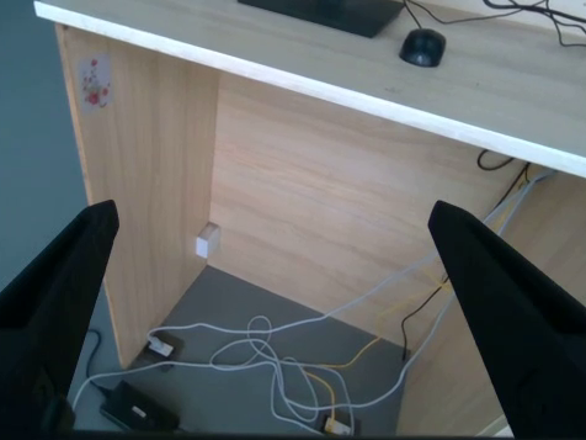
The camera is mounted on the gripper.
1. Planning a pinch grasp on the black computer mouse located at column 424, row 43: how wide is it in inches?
Approximately 1.9 inches.
